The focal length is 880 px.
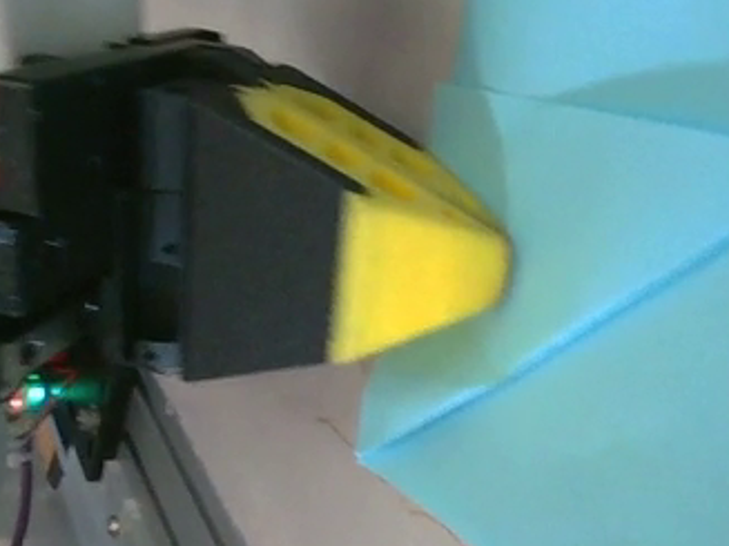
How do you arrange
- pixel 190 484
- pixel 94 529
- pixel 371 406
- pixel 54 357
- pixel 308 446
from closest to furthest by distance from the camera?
pixel 54 357 < pixel 371 406 < pixel 308 446 < pixel 190 484 < pixel 94 529

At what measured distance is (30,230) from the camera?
6.21 inches

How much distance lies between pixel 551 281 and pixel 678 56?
0.159 ft

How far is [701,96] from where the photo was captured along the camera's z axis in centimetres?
14.9

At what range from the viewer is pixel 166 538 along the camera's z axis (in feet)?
1.13

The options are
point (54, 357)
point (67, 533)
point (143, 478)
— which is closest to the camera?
point (54, 357)

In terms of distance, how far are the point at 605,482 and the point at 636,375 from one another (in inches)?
0.84

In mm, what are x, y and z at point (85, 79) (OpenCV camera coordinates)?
(-51, -36, 161)

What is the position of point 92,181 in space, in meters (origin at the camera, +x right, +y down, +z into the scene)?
(-0.053, -0.018, 0.171)

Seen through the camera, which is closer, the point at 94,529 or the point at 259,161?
the point at 259,161

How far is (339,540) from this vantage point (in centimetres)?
23.9

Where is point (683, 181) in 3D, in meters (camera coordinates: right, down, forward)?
(0.054, -0.016, 0.151)

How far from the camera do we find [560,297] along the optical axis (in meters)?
0.17

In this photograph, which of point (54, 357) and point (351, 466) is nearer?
point (54, 357)

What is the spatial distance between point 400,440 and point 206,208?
0.268 ft

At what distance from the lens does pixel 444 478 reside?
0.661ft

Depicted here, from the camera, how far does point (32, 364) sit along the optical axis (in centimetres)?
17.7

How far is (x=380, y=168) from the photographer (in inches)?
7.07

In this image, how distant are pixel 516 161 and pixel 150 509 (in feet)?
0.81

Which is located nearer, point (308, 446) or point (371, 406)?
point (371, 406)

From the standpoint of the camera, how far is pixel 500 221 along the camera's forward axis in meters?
0.19

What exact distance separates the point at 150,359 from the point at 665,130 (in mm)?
115

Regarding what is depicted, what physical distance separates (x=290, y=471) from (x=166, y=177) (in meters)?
0.12
